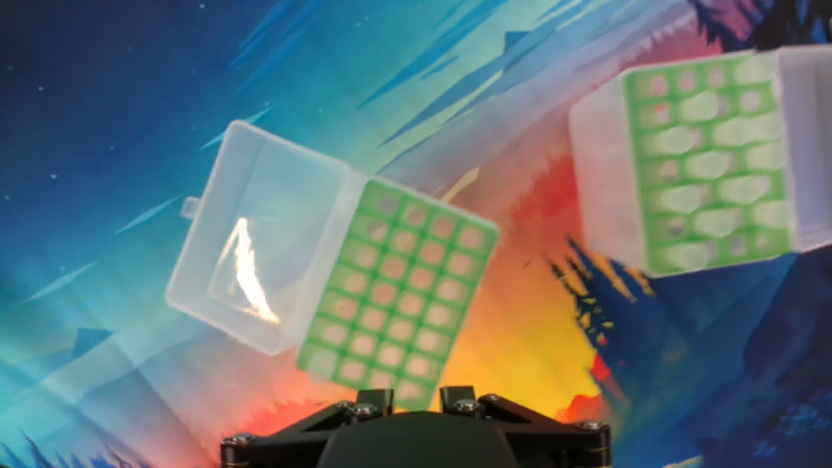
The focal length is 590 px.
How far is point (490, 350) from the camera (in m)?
0.491
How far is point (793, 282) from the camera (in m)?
0.495
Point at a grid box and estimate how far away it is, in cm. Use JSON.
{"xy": [700, 131], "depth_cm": 34.2}
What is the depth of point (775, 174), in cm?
34.5
